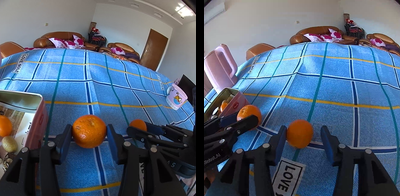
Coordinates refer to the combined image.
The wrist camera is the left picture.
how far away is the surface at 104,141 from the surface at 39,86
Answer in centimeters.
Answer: about 19.7cm
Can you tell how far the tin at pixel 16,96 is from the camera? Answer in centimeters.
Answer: about 11.6cm
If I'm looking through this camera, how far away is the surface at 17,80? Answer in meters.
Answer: about 0.187m
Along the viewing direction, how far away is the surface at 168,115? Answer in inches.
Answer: about 9.4in
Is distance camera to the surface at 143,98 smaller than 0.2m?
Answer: no
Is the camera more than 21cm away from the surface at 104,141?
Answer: no
